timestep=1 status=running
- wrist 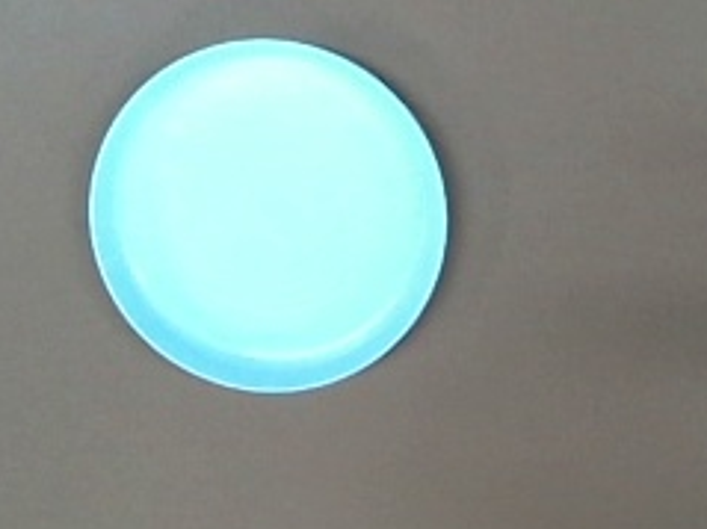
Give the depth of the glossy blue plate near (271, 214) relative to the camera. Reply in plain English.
About 609 millimeters.

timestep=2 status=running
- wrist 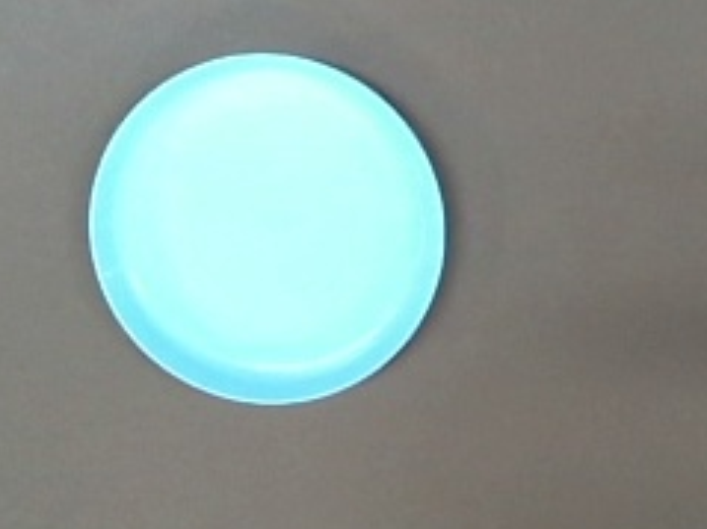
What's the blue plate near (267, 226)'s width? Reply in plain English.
About 187 millimeters, judging by the image.

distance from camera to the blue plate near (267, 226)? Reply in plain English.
Estimated at 613 millimeters.

